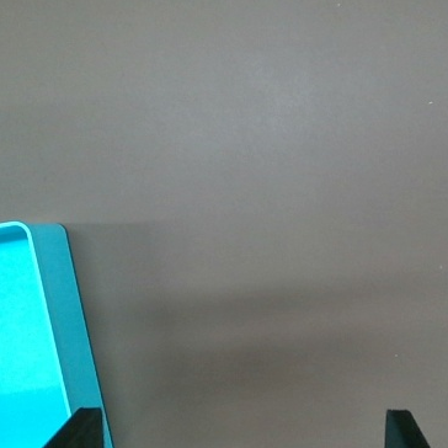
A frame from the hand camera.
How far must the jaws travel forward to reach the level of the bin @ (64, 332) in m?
0.336 m
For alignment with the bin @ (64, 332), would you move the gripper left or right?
left
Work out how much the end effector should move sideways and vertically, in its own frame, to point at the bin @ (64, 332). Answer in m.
left: 0.216 m and down: 0.067 m
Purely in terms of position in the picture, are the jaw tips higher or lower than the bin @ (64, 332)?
lower
